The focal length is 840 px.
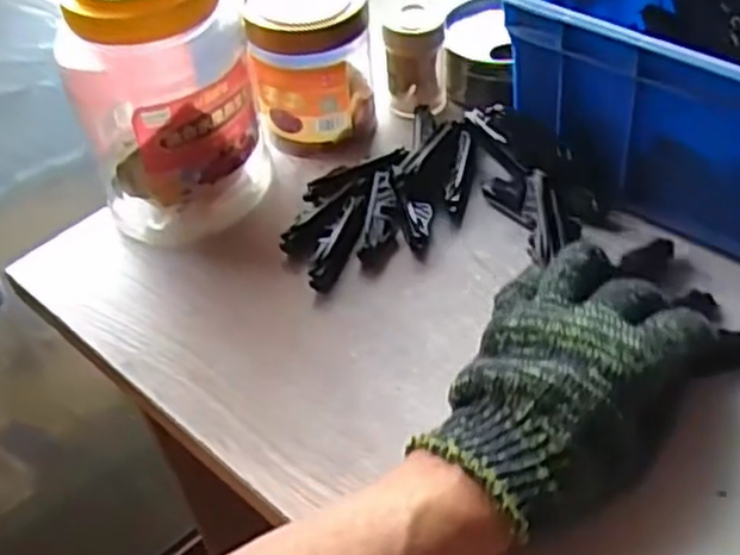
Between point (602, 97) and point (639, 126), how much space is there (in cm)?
2.9

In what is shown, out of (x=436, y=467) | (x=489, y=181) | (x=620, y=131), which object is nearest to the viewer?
(x=436, y=467)

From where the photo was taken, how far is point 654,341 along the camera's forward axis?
1.291ft

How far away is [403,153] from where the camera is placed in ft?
1.89

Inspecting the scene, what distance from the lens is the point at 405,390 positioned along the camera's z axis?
1.498 feet

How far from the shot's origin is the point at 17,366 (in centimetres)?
122.6

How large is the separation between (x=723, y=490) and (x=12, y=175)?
1.06 metres

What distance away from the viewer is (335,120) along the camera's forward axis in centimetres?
58.6

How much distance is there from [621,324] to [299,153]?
0.30m

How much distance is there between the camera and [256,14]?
1.841 feet

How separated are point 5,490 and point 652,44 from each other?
119.9 centimetres

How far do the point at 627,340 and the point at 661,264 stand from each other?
0.14 metres

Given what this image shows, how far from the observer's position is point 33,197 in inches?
48.88

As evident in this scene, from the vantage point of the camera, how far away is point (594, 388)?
1.227ft

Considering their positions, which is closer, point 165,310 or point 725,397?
point 725,397

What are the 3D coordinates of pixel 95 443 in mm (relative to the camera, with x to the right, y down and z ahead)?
(-425, 259, 1328)

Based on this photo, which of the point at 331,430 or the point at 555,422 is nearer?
the point at 555,422

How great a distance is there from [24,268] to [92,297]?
0.175ft

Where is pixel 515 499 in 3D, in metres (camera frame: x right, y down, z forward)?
(0.063, 0.095, 0.356)

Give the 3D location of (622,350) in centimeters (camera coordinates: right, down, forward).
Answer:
(11.7, 3.4, 38.2)

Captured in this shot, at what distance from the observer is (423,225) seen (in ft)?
1.75

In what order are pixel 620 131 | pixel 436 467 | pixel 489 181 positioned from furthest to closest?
pixel 489 181 → pixel 620 131 → pixel 436 467
